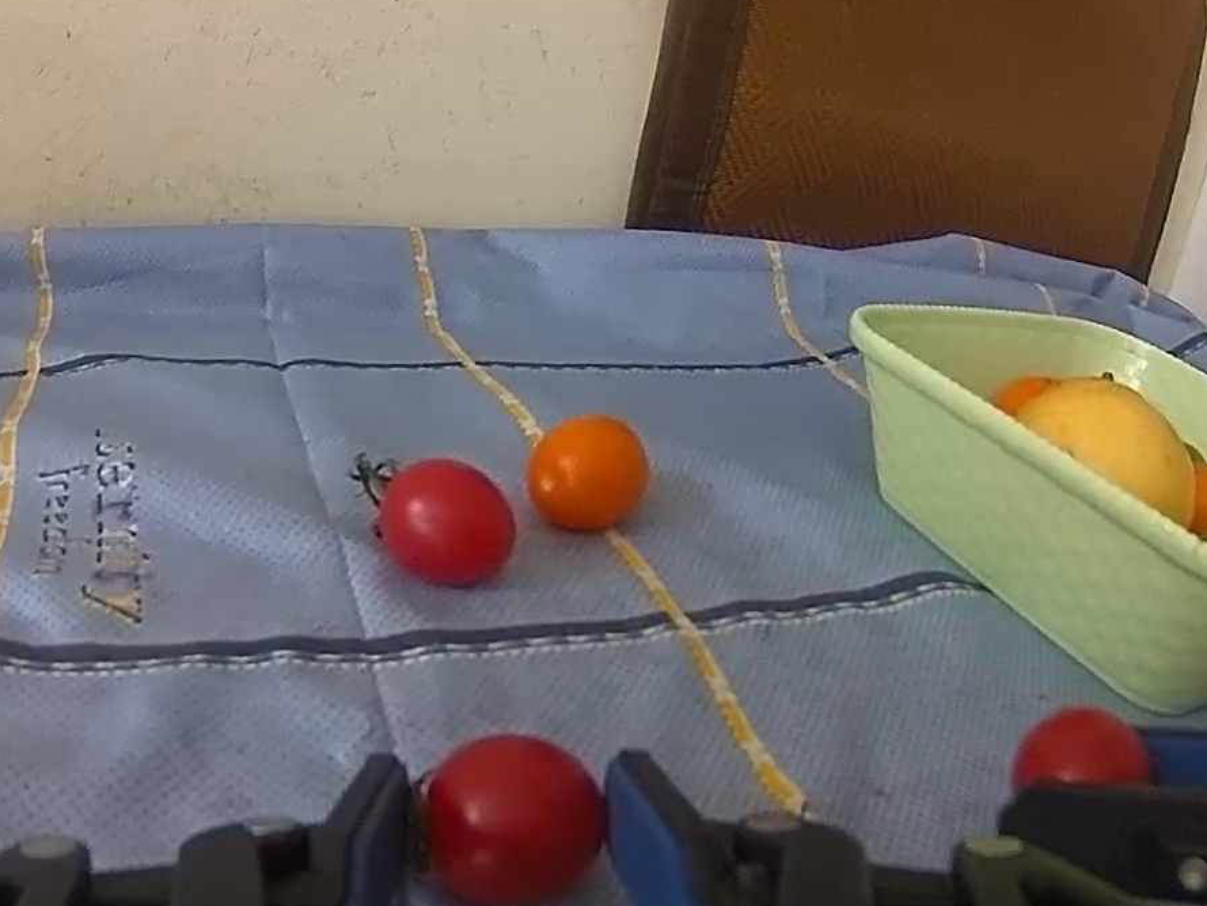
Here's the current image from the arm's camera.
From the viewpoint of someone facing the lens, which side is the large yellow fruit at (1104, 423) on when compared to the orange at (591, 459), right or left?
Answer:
left
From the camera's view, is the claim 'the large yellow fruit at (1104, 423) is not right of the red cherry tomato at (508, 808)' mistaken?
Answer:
yes
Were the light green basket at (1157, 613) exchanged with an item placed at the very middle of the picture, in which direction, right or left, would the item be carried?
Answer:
right
